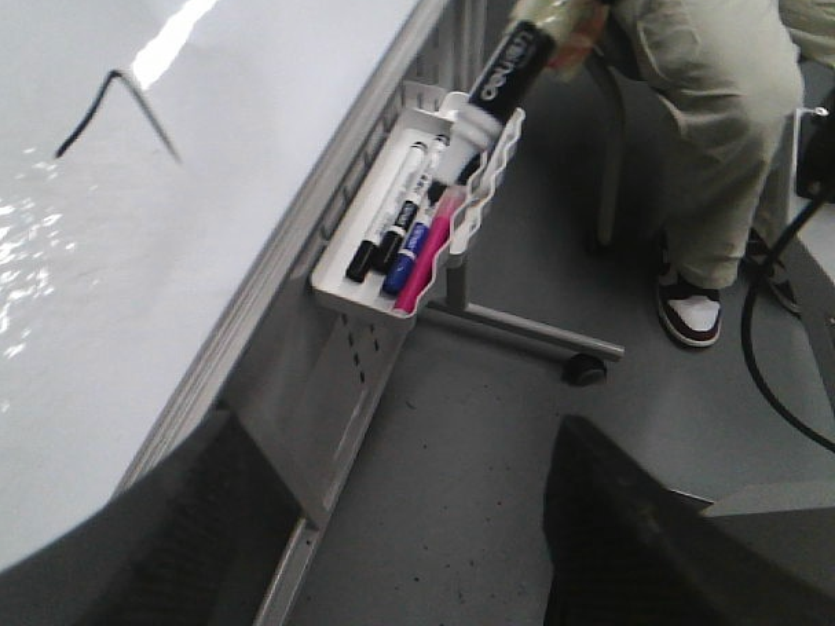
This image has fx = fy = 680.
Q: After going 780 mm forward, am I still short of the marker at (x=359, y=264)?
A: No.
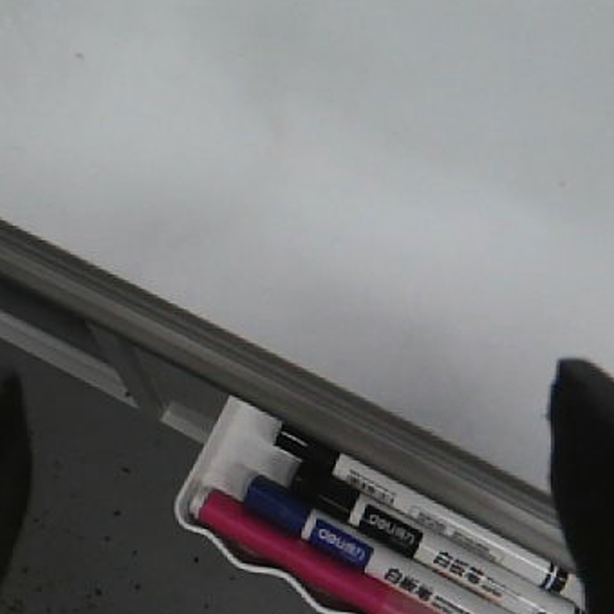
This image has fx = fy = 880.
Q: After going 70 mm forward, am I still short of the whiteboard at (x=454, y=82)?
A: Yes.
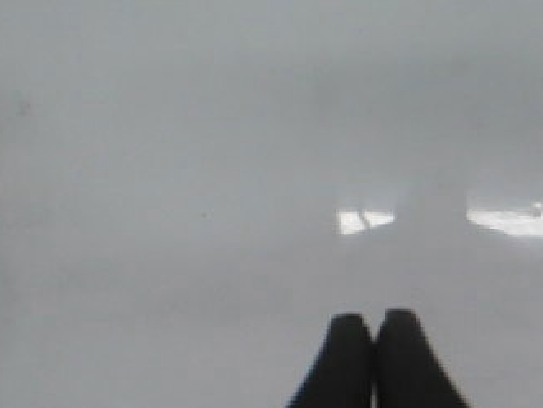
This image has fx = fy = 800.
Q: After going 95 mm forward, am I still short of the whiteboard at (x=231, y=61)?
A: Yes.
